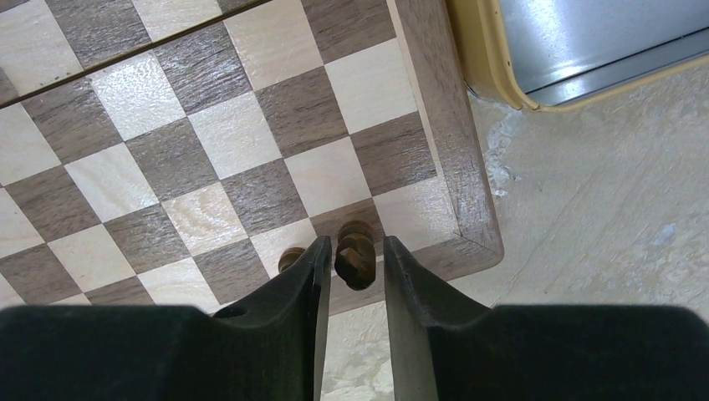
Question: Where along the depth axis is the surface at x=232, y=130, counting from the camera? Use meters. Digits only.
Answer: 0.153

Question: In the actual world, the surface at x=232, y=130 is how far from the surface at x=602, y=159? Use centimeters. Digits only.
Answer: 18.2

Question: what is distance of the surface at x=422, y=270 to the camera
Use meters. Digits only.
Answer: 0.105

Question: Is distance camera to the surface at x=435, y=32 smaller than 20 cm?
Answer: Yes.

